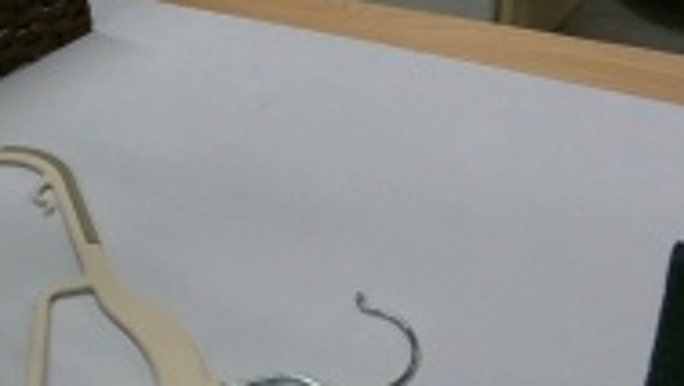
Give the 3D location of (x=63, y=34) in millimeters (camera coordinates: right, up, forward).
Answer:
(-199, 113, 546)

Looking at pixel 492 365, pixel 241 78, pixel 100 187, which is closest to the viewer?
pixel 492 365

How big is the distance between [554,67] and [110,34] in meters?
0.30

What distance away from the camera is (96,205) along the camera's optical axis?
39.0 centimetres

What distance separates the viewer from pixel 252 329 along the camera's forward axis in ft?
1.04

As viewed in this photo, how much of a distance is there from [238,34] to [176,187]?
18.1cm

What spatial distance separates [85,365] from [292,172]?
0.15 m

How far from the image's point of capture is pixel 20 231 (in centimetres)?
37.6

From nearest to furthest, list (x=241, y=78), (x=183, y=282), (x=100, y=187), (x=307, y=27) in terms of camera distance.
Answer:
(x=183, y=282), (x=100, y=187), (x=241, y=78), (x=307, y=27)

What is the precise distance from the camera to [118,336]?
31.5 cm

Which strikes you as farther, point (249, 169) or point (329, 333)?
point (249, 169)

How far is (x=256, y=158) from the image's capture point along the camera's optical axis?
418 mm

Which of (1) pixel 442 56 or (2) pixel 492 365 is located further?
(1) pixel 442 56

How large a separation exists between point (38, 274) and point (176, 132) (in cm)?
12.9

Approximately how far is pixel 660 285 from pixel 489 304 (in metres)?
0.07

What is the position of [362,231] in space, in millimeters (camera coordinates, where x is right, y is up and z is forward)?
(8, -18, 366)

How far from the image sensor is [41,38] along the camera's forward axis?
531mm

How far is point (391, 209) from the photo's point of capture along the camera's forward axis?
1.241 feet

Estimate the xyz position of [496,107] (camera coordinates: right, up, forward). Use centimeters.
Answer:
(8.1, 4.6, 44.7)

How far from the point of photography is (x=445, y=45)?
1.817 feet

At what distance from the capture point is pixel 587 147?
16.21 inches

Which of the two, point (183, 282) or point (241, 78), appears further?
point (241, 78)

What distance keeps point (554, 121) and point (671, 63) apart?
0.420 feet
